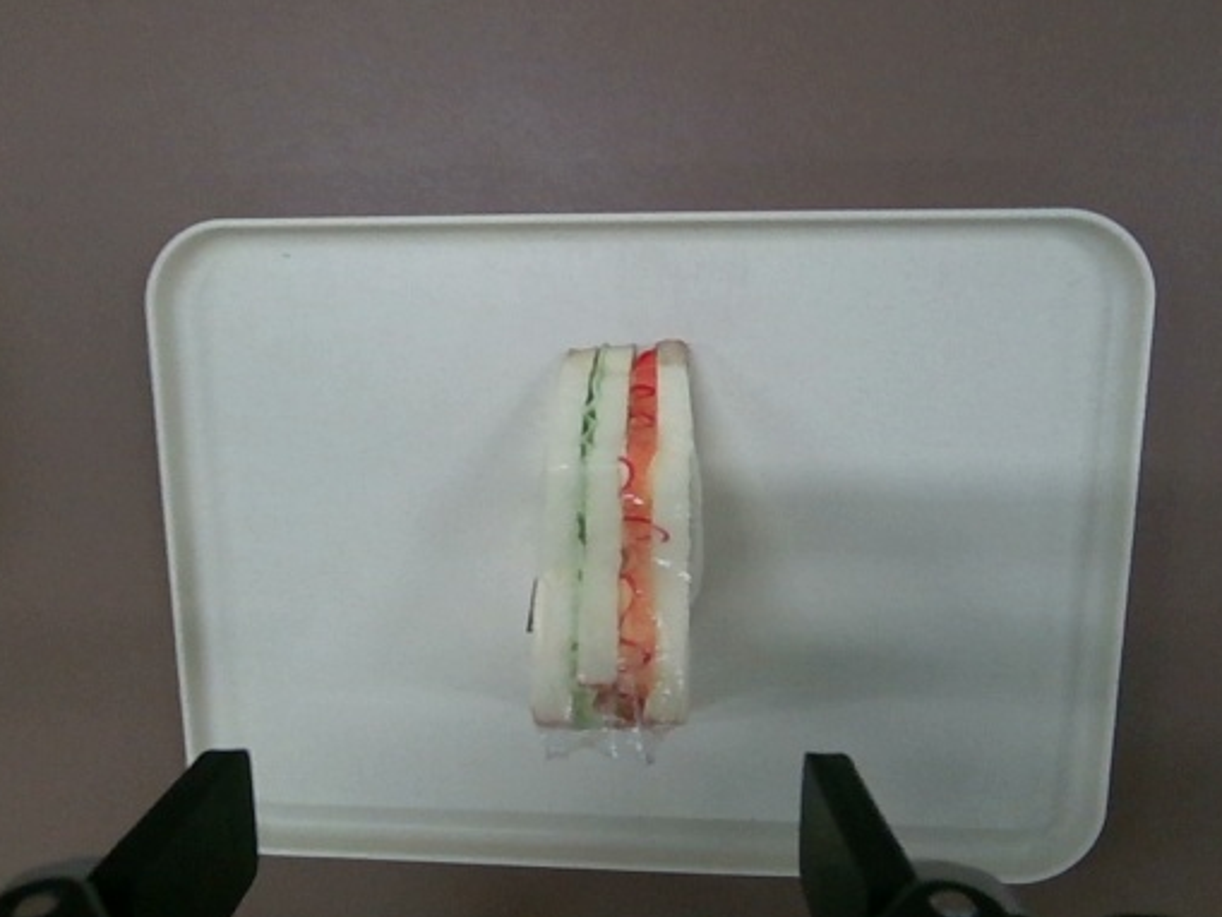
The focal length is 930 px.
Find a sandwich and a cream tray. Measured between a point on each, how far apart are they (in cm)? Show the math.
Sandwich: pixel (618, 541), depth ≈ 30.2 cm
Cream tray: pixel (911, 476), depth ≈ 35.9 cm
Gap across the image ≈ 11.6 cm
Depth gap = 35.9 - 30.2 = 5.7 cm
Straight-line distance = √(gap across the image² + depth gap²) = √(11.6² + 5.7²) = 12.9 cm
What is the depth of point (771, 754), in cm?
38.3
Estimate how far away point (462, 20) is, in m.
0.345
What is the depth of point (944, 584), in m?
0.365
